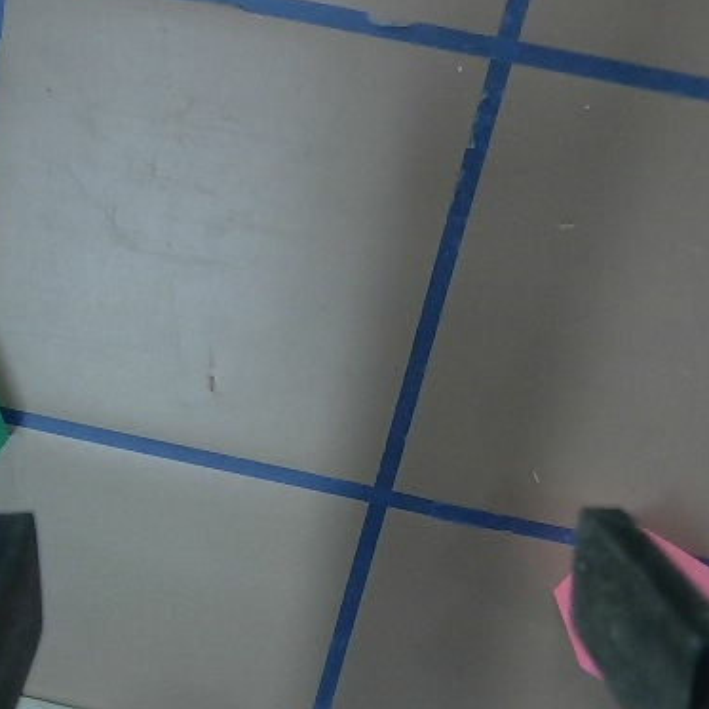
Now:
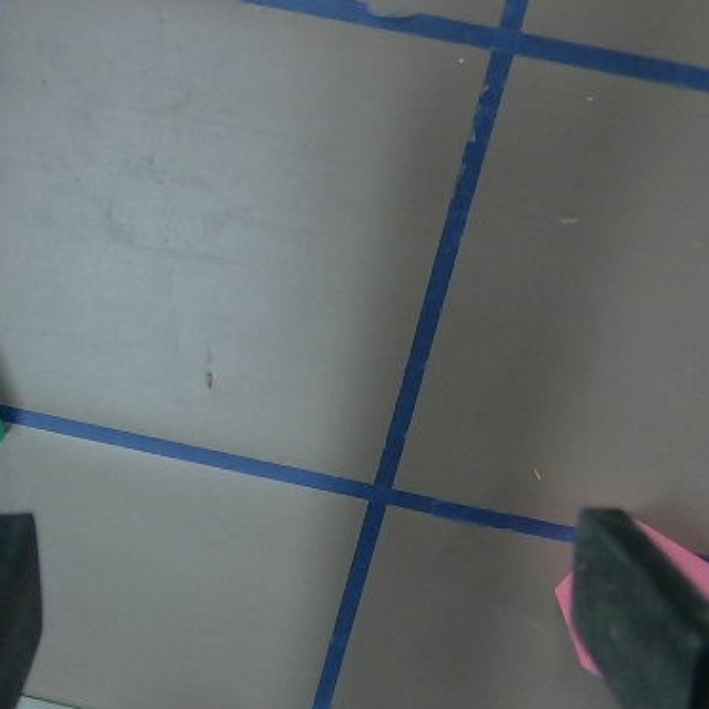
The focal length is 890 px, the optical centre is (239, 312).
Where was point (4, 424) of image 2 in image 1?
[8, 427]
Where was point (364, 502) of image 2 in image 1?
[364, 504]
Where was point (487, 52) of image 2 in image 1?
[486, 61]
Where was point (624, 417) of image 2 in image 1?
[621, 420]
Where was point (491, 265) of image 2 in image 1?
[489, 270]
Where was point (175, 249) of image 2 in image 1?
[178, 255]
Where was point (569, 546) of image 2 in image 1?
[568, 548]
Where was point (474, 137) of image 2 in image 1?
[473, 145]
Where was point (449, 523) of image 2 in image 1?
[448, 526]
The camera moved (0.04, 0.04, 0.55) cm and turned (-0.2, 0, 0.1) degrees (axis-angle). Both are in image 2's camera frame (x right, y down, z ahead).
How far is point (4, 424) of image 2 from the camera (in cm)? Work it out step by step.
Same point in image 1: (8, 427)
Lens distortion: small
Without the rotation = (8, 427) rotated by (0.2, 0, -0.1) degrees = (8, 424)
Shift in x = 8 - 4 = 4 px, too small to triangulate
Depth: about 49.2 cm
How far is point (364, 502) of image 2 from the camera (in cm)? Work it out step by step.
Same point in image 1: (364, 504)
Lens distortion: small
Without the rotation = (364, 504) rotated by (0.2, 0, -0.1) degrees = (364, 501)
Shift in y = 501 - 502 = -1 px, too small to triangulate
Depth: about 48.3 cm
